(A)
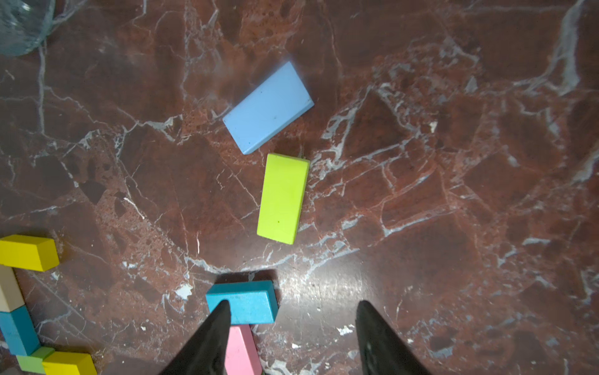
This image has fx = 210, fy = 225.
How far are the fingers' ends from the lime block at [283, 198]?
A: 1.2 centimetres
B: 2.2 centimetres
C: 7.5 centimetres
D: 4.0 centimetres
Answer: C
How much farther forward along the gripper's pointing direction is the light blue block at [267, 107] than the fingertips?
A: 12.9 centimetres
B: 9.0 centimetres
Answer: B
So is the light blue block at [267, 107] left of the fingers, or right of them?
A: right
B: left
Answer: B
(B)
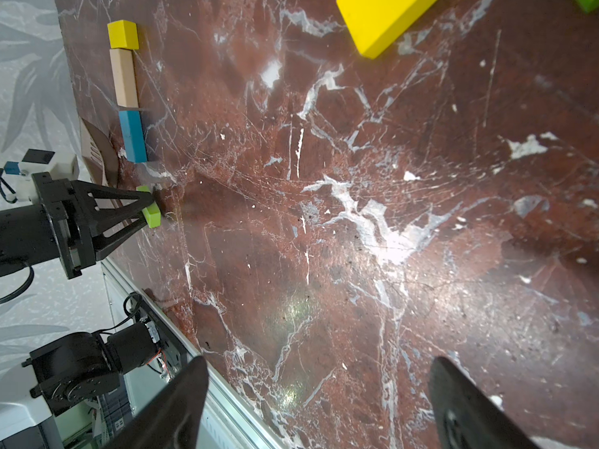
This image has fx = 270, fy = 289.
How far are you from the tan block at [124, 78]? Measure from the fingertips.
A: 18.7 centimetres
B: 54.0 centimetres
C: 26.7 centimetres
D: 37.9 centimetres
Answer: D
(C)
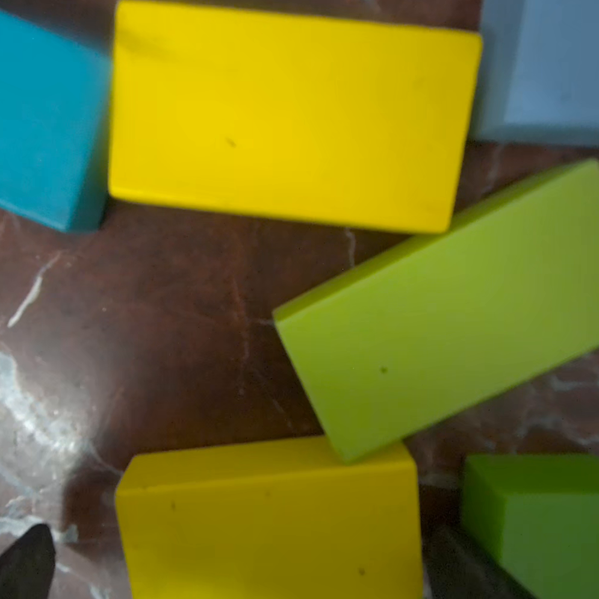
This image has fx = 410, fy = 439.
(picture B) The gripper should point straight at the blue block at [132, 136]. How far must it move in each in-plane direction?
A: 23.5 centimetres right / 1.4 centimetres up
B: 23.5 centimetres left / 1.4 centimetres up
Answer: B
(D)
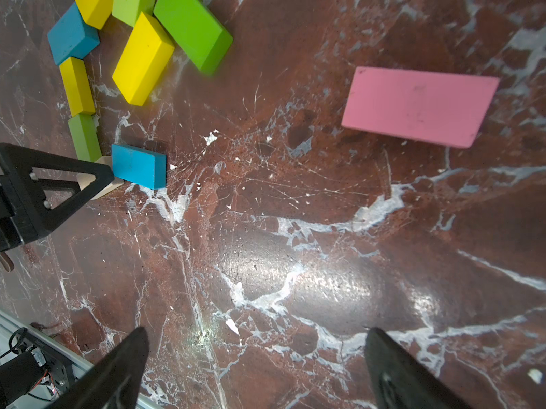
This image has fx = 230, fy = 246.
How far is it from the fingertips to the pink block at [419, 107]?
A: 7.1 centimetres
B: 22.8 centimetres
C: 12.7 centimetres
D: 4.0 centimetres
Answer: C
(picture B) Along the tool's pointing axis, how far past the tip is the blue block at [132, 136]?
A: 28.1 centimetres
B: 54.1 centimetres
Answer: A
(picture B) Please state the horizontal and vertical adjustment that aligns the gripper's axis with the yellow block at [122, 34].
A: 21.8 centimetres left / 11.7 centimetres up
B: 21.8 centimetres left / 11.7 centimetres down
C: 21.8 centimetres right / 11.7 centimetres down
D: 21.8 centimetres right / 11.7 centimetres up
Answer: A
